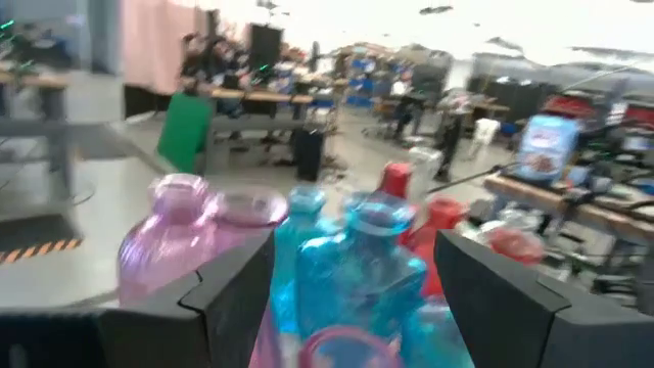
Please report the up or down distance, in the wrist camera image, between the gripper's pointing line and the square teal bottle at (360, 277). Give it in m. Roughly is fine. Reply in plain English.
Shift 0.06 m down to line up.
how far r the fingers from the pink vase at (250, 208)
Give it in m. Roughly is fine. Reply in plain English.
Around 0.05 m to the pink vase at (250, 208).
